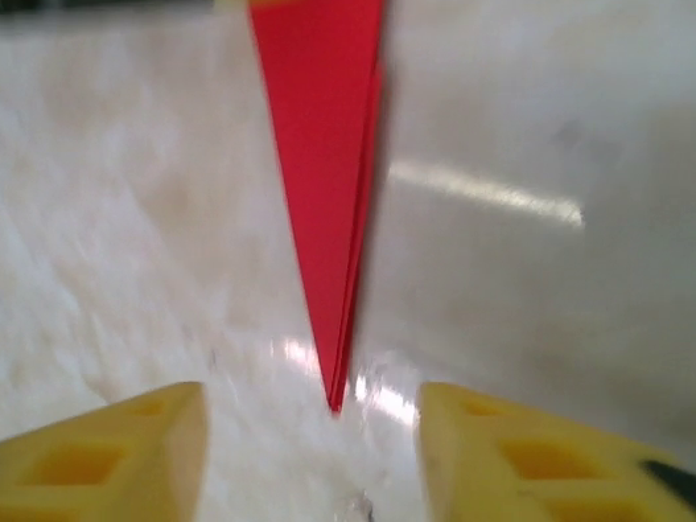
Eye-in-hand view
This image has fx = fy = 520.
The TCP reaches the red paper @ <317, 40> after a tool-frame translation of 2 millimetres to the right, 51 millimetres up and 90 millimetres forward.
